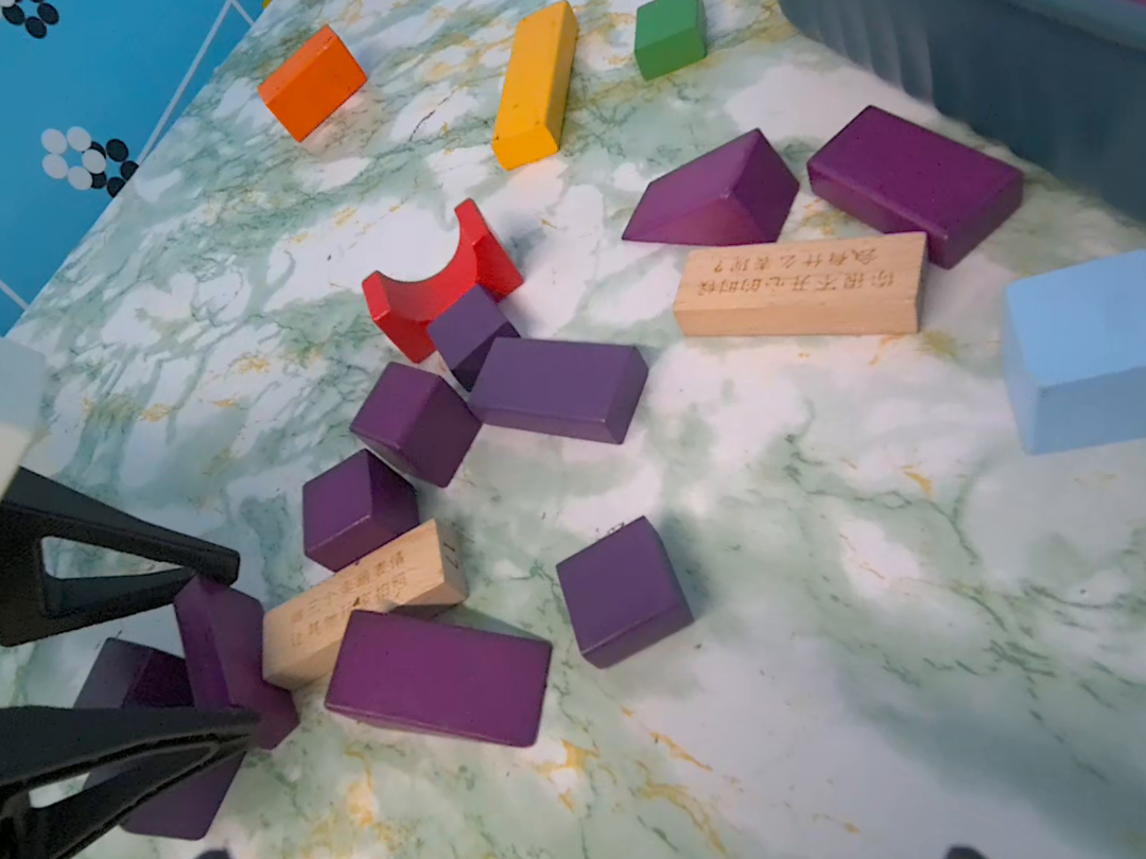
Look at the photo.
Q: The tan block at (841,283) length, in inches?
A: 2.9 inches
Q: dist the purple cube at (623,593) to the purple brick at (891,173), in inches?
A: 6.0 inches
Q: Check whether the width of the purple cube at (623,593) is under 0.6 inches. Yes or no?
A: no
Q: Before I do anything, I need to know how wide the tan block at (841,283) is. In inches, please.
A: 1.1 inches
